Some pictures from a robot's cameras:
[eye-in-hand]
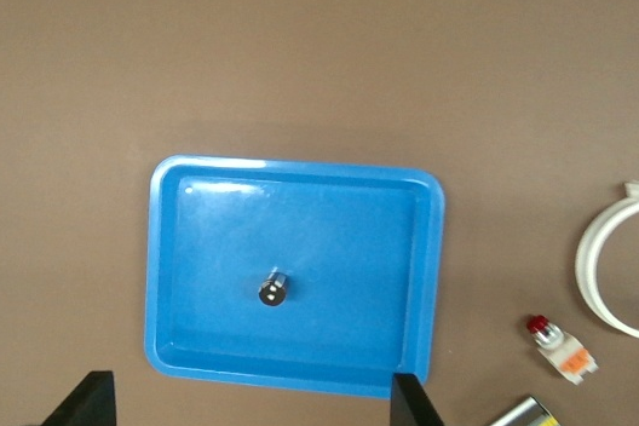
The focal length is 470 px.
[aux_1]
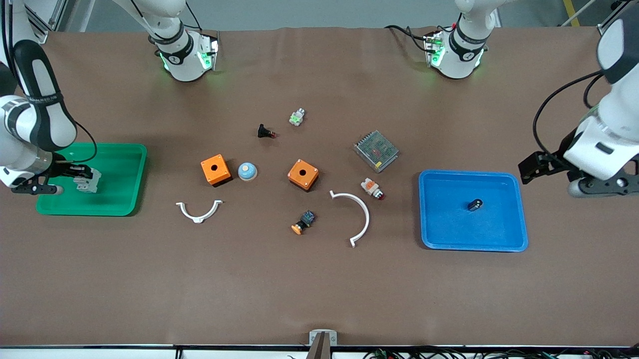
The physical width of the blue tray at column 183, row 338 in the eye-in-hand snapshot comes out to 33.6 cm.
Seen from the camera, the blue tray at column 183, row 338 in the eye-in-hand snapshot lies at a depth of 58.4 cm.
